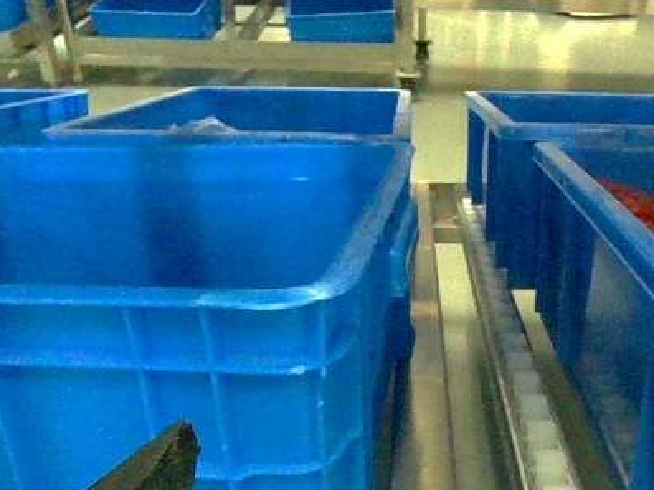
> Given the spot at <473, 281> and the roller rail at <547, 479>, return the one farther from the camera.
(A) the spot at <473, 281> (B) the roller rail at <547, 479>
A
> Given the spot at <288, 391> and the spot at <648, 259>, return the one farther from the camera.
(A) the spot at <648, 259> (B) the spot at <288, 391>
A
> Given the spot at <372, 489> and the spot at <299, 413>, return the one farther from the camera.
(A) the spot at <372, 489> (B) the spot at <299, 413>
A
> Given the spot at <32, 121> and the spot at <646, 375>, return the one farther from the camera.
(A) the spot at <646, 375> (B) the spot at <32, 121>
B
